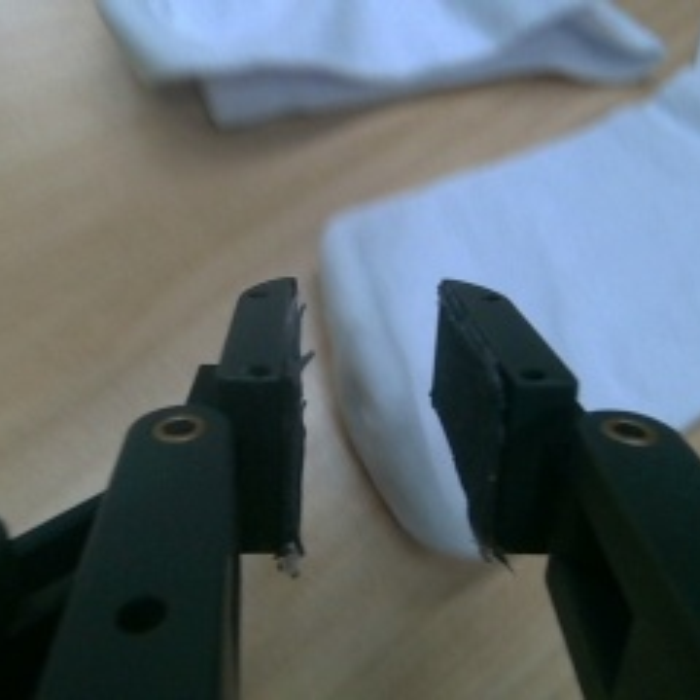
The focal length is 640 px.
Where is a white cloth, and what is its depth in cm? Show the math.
Location: (287, 56)
Edges: (135, 62), (657, 62)
Apparent size = 657 - 135 = 522 px
Physical size ≈ 15.4 cm
Distance from the camera = focal length · physical size / apparent size = 640 · 15.4 / 522 = 18.9 cm
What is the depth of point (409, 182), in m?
0.167
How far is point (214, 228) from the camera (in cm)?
15.5
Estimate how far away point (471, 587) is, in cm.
12.6
